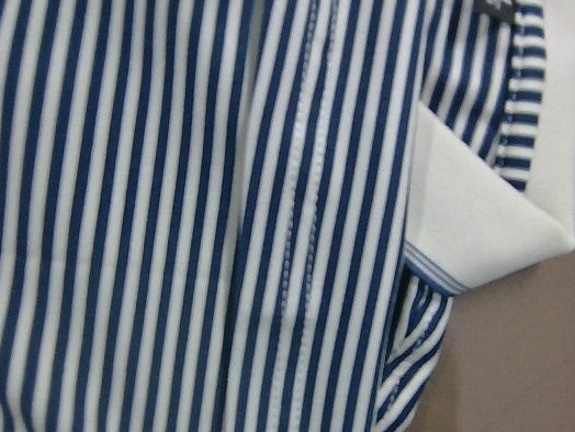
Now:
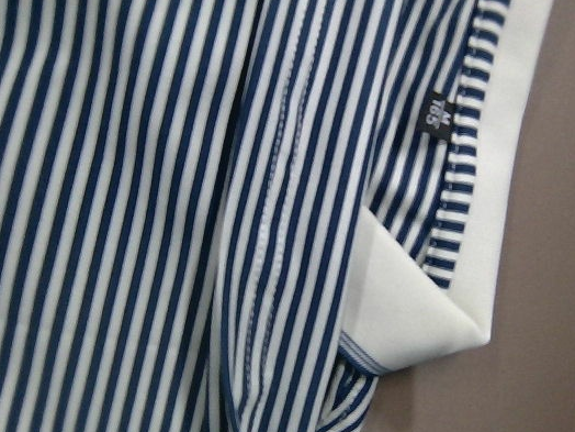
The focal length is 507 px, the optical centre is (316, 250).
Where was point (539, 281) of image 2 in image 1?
out of view
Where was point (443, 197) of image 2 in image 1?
[512, 86]
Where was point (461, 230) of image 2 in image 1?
[534, 122]
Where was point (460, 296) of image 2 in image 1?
[539, 199]
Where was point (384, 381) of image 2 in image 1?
[459, 304]
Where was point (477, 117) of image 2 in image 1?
out of view
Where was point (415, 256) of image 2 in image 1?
[485, 157]
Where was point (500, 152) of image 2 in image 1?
[570, 34]
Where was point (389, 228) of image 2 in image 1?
[452, 127]
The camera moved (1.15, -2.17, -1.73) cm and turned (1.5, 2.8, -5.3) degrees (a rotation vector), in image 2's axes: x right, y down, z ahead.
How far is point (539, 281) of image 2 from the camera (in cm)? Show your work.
In image 1: out of view, so can't triangulate
Estimated depth ≈ 19.7 cm
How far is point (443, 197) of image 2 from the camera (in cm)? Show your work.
In image 1: (512, 86)
Lens distortion: small
With the camera's turn undone = (512, 86) rotated by (-1.5, -2.8, 5.3) degrees = (496, 120)
Parallax in y = 120 − 197 = -77 px
Pixels from centre = 120 − 250 = -130 px
Depth = (focal length × move down − pixels from centre × move ahead) ÷ parallax = (507 × (-2.17) − (-130) × (-1.73)) ÷ (-77) = (-1100.19 − 224.9) ÷ (-77) = -1325.09 ÷ (-77) = 17.2 cm
